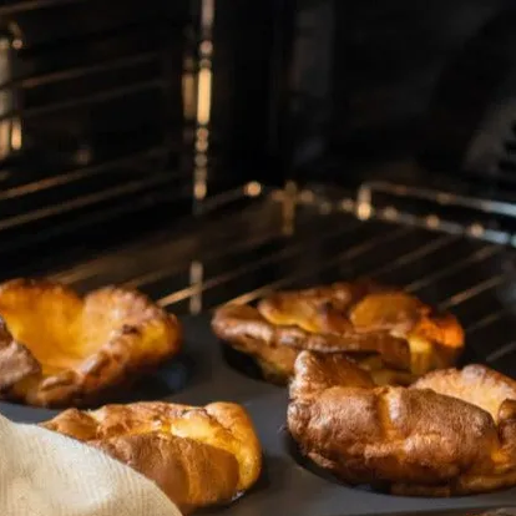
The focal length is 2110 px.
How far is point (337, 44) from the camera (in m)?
1.066
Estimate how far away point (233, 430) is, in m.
0.791
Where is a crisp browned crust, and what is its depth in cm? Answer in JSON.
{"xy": [344, 328], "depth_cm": 89.6}
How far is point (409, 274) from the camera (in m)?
1.032
